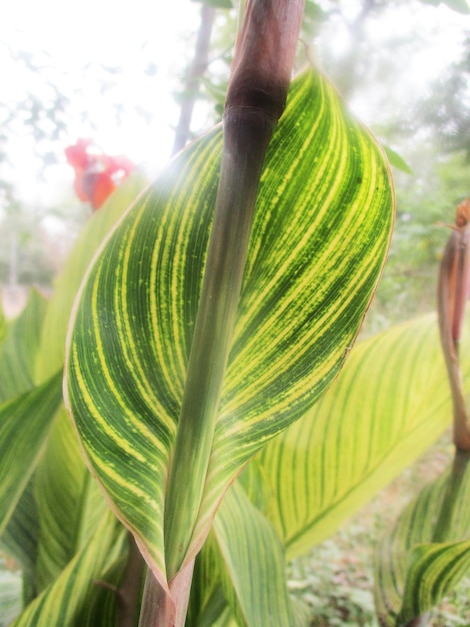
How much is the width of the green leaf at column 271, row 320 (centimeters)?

That'd be about 11 centimeters.

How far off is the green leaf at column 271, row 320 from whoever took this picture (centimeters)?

About 36 centimeters.

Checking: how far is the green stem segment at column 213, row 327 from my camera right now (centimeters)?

About 32 centimeters from the camera.

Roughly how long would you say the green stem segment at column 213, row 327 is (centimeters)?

That's around 19 centimeters.

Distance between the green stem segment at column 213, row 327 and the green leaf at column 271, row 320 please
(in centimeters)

Just about 4 centimeters.

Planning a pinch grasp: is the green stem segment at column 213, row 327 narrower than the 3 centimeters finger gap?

Yep

